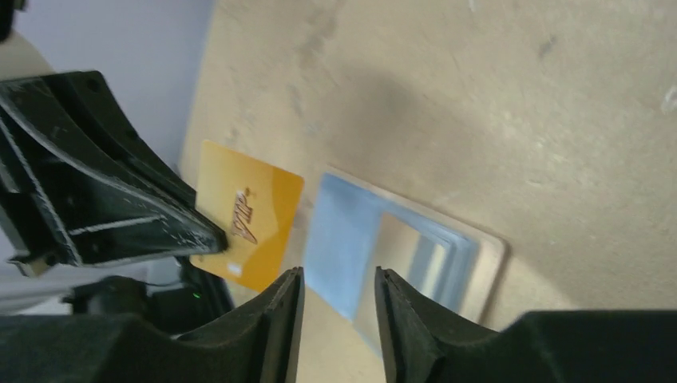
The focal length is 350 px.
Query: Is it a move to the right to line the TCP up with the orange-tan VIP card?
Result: No.
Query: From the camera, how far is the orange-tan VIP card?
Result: Its depth is about 0.173 m.
